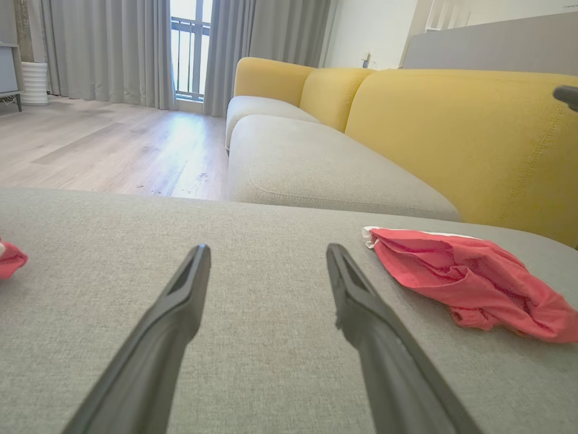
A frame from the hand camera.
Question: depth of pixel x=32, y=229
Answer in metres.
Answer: 0.281 m

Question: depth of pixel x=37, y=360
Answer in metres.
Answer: 0.164 m

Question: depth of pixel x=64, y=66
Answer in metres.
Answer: 3.012 m

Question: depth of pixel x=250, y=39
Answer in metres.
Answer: 3.286 m

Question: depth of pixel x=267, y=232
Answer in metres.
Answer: 0.355 m

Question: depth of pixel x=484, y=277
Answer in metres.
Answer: 0.279 m

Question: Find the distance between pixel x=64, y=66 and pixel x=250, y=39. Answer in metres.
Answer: 2.061 m

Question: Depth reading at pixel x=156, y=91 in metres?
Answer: 3.318 m

